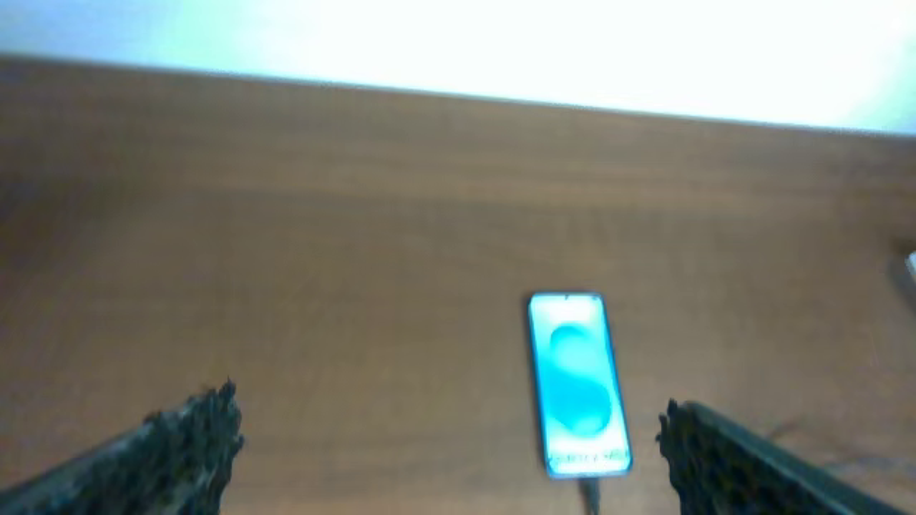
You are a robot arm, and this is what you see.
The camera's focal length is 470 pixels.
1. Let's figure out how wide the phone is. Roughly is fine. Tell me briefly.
To fit around the phone, the fingers should spread 7 cm.
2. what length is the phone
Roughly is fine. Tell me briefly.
The estimate for the length of the phone is 16 cm.
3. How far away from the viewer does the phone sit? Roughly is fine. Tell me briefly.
Along the camera's viewing axis, the phone is 41 cm out.
